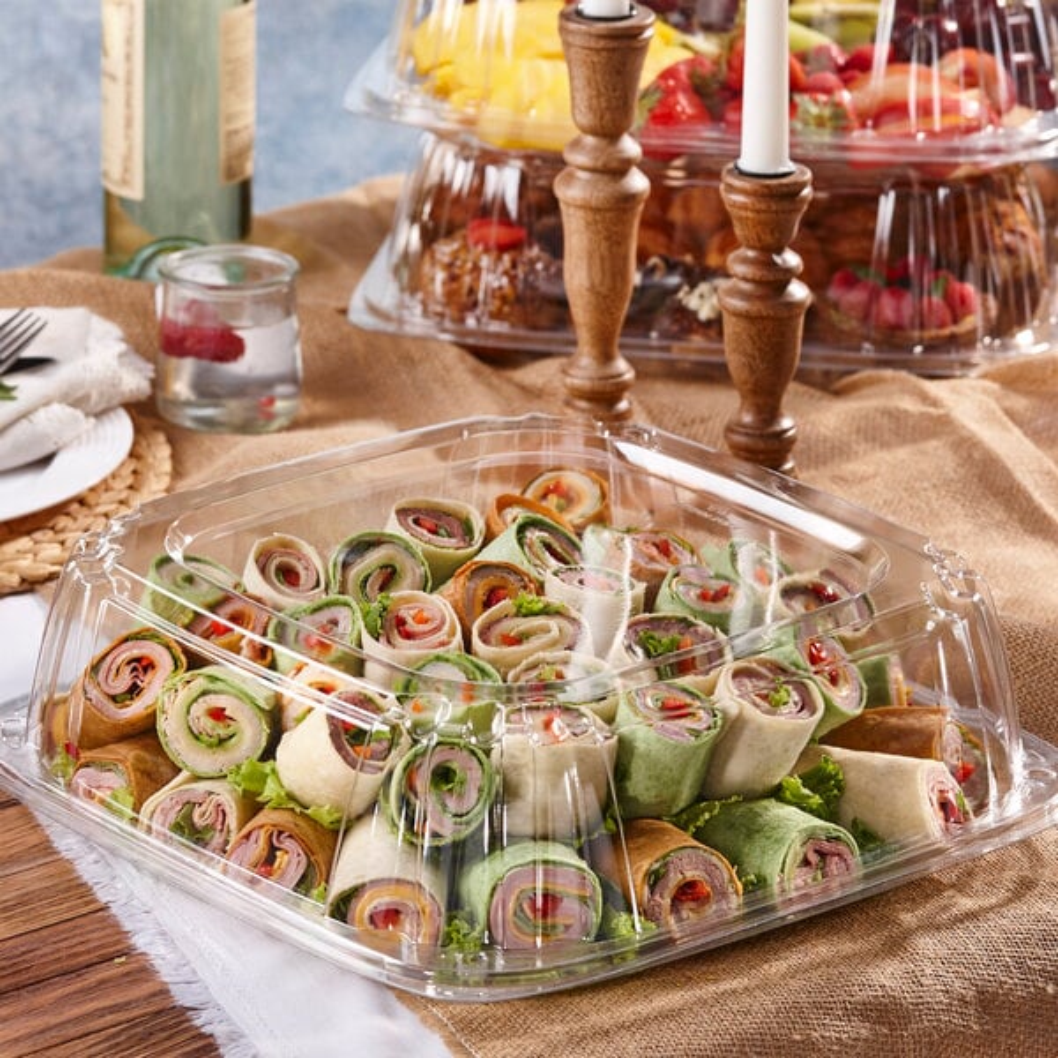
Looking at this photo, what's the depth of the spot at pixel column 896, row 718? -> approx. 139.3 cm
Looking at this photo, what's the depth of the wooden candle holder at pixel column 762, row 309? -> approx. 160.6 cm
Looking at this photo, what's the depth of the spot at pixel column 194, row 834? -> approx. 134.9 cm
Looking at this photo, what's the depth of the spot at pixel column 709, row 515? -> approx. 148.2 cm
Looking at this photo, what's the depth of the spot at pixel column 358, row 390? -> approx. 195.2 cm
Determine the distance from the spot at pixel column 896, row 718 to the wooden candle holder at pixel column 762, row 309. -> approx. 29.7 cm
